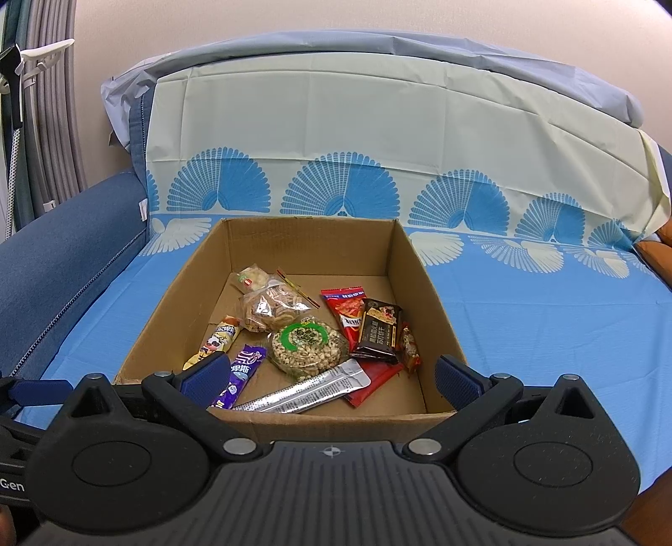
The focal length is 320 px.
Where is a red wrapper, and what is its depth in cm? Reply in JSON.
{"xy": [374, 380], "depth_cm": 32.6}
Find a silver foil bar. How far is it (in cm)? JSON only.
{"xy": [306, 393], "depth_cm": 31.0}
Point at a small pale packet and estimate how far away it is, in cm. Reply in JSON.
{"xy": [252, 277], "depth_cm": 46.4}
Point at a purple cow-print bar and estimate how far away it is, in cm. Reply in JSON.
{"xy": [241, 374], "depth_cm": 31.9}
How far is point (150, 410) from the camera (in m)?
0.08
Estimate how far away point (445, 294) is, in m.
0.53
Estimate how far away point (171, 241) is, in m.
0.69
